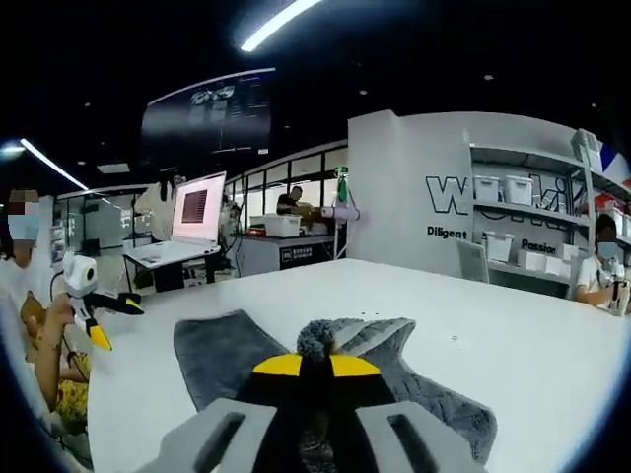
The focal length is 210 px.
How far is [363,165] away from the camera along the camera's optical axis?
2.66 m

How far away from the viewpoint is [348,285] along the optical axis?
0.72m

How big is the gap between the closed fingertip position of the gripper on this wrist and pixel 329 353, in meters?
0.02

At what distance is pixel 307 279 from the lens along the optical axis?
0.77 m

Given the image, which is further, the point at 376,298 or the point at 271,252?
the point at 271,252

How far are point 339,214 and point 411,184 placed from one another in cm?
104.9

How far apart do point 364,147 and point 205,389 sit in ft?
9.98

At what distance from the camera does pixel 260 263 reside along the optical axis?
251.8 cm

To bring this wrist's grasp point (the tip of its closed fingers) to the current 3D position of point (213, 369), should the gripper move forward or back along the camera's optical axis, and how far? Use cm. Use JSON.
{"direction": "forward", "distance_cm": 11.3}

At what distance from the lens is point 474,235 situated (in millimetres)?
1896

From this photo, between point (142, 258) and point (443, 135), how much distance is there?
302.9 centimetres

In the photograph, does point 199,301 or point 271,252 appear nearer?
point 199,301

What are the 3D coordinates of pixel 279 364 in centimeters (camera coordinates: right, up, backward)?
(-1.8, -5.5, -9.2)

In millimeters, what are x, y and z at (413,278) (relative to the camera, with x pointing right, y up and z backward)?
(412, -104, -811)

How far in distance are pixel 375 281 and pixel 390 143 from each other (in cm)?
236.8

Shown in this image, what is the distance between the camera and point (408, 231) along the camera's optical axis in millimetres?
2471

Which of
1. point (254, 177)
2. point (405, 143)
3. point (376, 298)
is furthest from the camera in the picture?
point (254, 177)

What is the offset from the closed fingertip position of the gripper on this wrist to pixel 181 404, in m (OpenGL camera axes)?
(-0.185, -0.140, -0.045)

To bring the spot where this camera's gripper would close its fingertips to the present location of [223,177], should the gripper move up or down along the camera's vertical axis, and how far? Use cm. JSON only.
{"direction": "up", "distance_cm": 29.8}

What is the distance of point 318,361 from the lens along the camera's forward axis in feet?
0.34

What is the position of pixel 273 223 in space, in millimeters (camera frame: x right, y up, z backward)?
(-496, 356, -2371)

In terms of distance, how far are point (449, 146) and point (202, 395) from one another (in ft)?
9.71

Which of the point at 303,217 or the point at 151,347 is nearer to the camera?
the point at 151,347

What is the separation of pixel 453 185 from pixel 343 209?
1417 millimetres

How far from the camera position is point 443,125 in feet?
6.35

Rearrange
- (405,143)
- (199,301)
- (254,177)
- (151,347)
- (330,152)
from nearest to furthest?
(151,347)
(199,301)
(405,143)
(330,152)
(254,177)

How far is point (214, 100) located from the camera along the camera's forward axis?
0.51 meters
